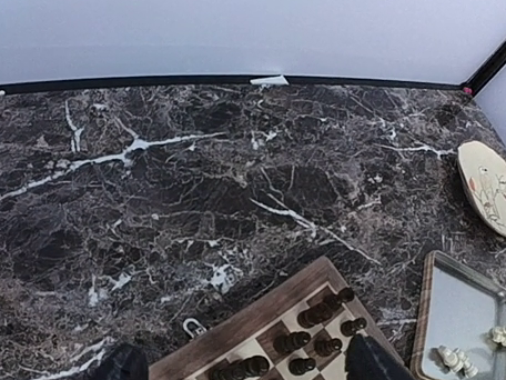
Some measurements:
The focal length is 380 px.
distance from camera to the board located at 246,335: 0.293 meters
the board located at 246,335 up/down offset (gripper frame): 0.166 meters down
